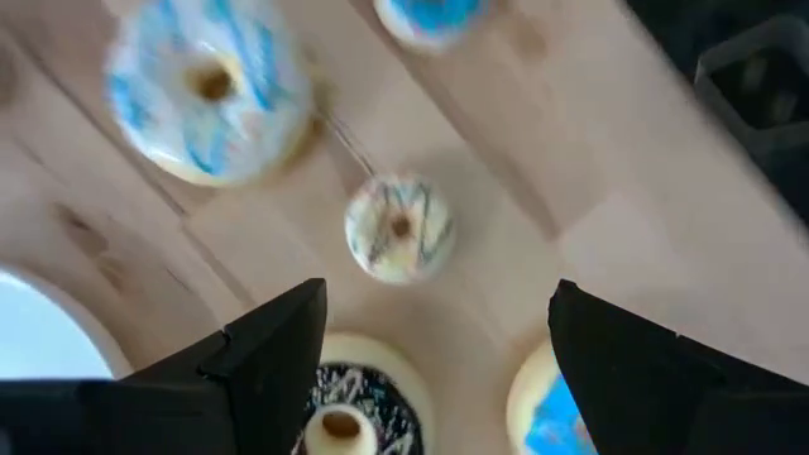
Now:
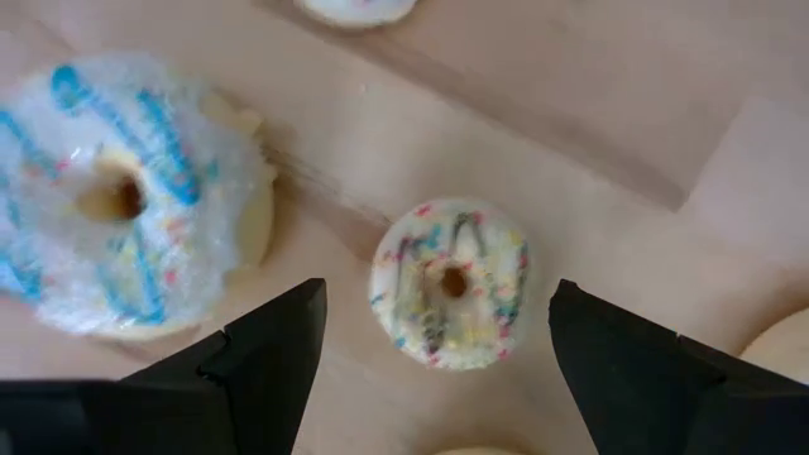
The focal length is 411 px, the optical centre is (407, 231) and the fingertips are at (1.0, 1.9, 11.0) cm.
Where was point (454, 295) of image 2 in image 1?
[398, 233]
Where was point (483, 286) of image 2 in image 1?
[417, 234]
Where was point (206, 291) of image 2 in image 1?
[249, 166]
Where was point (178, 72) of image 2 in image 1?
[287, 24]
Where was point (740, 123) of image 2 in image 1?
[608, 206]
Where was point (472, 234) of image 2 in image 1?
[423, 200]
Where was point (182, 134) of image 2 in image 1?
[274, 63]
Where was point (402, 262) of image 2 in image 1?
[375, 199]
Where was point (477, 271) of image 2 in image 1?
[418, 224]
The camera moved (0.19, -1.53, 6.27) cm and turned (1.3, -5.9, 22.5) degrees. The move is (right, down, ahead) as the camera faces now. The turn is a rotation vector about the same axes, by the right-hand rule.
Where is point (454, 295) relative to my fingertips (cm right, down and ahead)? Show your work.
Same point in image 1: (398, 233)
Lens distortion: small
Corrected for the turn = (398, 233) rotated by (-1.3, 5.9, -22.5) degrees = (443, 237)
Disparity in y = 237 - 295 = -58 px
Pixels from centre = 237 - 231 = 6 px
Depth = (focal length * move down - pixels from centre * move ahead) / disparity = (411 * (-1.53) - 6 * 6.27) / (-58) = (-628.83 - 37.62) / (-58) = -666.45 / (-58) = 11.5 cm
Right of the camera = (x - centre x) * depth / focal length = (454 - 407) * 11.5 / 411 = 1.3 cm
Down from the camera = (y - centre y) * depth / focal length = (295 - 231) * 11.5 / 411 = 1.8 cm
Offset = (right, down, depth) - fingertips = (1.3, 1.8, 11.5) - (1.0, 1.9, 11.0) = (0.3, -0.1, 0.5) cm
Between the fingers? maybe
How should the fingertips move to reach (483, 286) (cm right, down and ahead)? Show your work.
Same point in image 1: (417, 234)
Lens distortion: small
Corrected for the turn = (417, 234) rotated by (-1.3, 5.9, -22.5) degrees = (461, 231)
Disparity in y = 231 - 286 = -55 px
Pixels from centre = 231 - 231 = 0 px
Depth = (focal length * move down - pixels from centre * move ahead) / disparity = (411 * (-1.53) - 0 * 6.27) / (-55) = (-628.83 - 0) / (-55) = -628.83 / (-55) = 11.4 cm
Right of the camera = (x - centre x) * depth / focal length = (483 - 407) * 11.4 / 411 = 2.1 cm
Down from the camera = (y - centre y) * depth / focal length = (286 - 231) * 11.4 / 411 = 1.5 cm
Offset = (right, down, depth) - fingertips = (2.1, 1.5, 11.4) - (1.0, 1.9, 11.0) = (1.1, -0.4, 0.4) cm
Between the fingers? maybe
